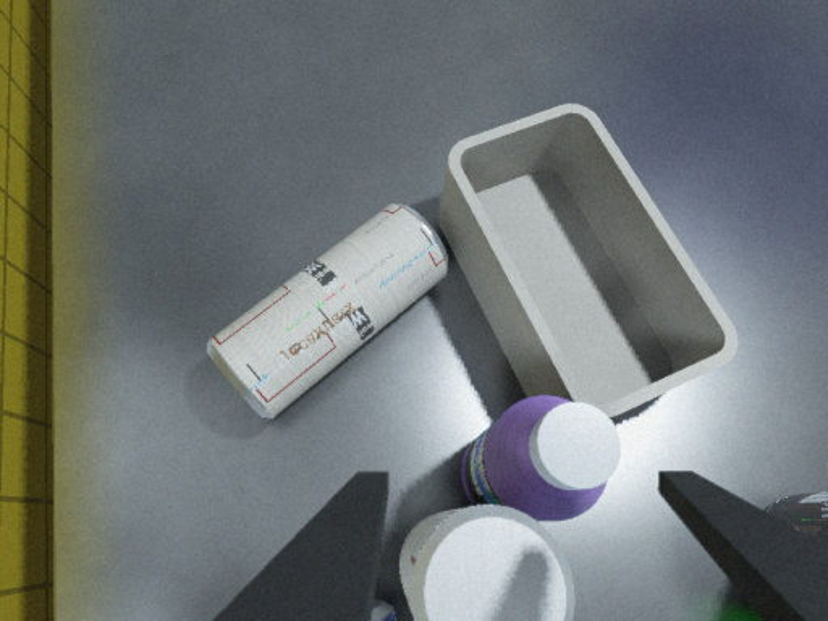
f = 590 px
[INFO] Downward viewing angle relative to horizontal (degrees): 70
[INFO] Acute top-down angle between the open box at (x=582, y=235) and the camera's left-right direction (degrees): 66
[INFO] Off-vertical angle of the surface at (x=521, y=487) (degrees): 26
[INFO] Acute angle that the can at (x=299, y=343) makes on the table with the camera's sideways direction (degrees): 42
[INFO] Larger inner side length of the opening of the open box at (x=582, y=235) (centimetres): 15.6
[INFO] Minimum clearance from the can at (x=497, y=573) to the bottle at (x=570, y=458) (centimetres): 0.5
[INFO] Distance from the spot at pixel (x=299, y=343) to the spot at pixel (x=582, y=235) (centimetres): 19.5
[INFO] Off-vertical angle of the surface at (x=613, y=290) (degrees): 90
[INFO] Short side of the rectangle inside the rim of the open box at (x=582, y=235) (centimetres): 8.2
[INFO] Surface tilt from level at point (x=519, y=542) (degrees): 0
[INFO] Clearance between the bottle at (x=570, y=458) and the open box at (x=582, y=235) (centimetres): 0.9
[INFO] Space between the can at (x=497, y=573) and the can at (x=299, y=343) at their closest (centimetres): 9.0
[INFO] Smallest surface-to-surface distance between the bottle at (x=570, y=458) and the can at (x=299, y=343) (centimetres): 7.9
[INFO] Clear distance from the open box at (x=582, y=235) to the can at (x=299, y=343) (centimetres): 1.5
